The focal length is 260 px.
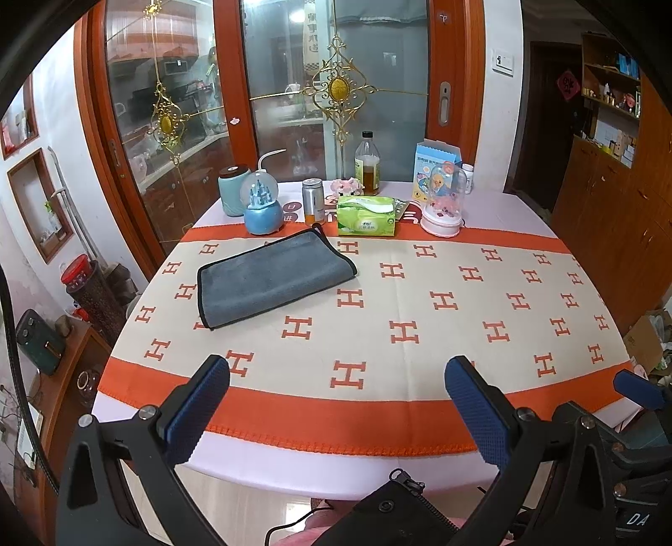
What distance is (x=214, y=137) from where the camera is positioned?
31.90 inches

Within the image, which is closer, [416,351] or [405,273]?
[416,351]

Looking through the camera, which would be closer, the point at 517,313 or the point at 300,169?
the point at 517,313

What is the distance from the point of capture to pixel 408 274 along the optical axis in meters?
0.50

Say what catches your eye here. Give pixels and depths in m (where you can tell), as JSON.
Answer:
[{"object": "metal can", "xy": [313, 200], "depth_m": 0.600}, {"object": "green tissue pack", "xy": [366, 216], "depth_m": 0.562}, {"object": "blue carton", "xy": [434, 158]}, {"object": "blue snow globe", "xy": [262, 210], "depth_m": 0.583}, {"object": "oil bottle", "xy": [366, 166], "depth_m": 0.694}, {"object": "teal canister", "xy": [232, 188], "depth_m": 0.649}]

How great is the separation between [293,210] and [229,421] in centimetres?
57.6

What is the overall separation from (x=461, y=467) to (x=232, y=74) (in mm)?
1115

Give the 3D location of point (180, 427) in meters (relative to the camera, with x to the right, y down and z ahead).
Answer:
(-0.052, 0.048, 0.066)

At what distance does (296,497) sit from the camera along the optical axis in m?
0.74

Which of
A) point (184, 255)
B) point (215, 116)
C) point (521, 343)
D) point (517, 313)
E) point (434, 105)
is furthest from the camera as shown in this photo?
point (215, 116)

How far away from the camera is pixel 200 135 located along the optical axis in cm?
79.6

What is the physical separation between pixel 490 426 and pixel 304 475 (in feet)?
0.92

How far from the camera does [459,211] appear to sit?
0.58m

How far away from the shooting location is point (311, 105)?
717mm

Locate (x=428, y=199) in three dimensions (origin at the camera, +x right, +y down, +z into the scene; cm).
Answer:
(22.9, -20.6, 57.6)

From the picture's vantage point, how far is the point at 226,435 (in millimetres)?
289

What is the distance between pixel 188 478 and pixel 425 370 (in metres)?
1.12

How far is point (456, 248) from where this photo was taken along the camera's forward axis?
0.56 meters
